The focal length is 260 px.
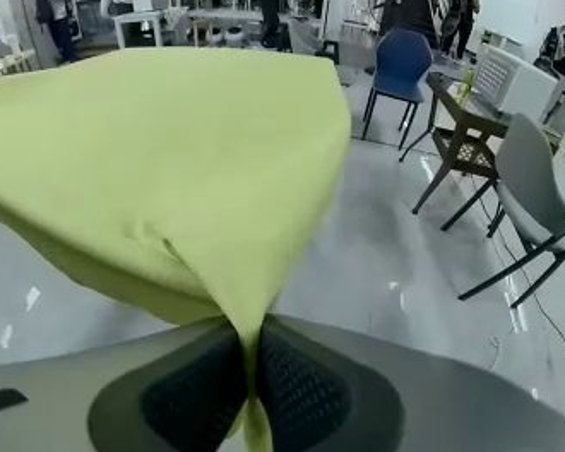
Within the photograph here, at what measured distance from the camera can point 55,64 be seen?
4033 mm

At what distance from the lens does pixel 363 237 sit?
1.872m

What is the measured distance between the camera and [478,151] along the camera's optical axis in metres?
1.866

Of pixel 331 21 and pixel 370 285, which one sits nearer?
pixel 370 285

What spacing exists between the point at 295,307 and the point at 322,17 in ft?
15.704

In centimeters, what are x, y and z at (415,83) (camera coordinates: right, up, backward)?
(145.2, 145.8, -242.0)

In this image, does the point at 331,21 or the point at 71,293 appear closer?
the point at 71,293

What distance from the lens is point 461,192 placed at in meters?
2.317

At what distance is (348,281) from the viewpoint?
64.60 inches

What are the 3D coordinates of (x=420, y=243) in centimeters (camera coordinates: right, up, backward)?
(101.7, -15.0, -187.8)

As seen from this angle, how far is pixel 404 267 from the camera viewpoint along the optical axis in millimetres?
1736

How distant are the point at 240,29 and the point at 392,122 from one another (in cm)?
326.1

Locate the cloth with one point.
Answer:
(129, 156)

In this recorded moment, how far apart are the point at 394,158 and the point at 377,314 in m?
1.668

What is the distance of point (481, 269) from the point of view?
175.8 cm

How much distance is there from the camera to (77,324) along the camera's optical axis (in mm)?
1210

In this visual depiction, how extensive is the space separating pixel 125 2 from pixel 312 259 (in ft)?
15.862
